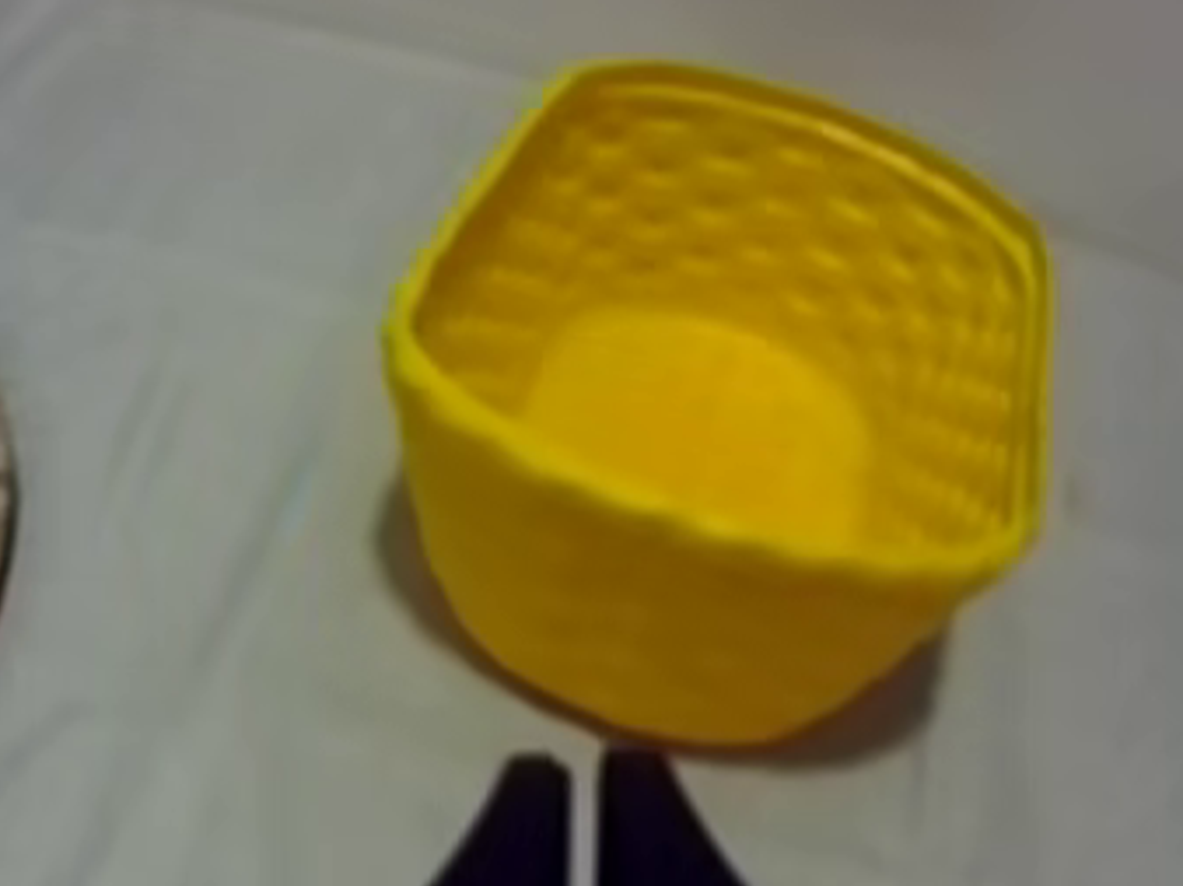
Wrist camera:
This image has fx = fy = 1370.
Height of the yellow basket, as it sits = 10.9 centimetres
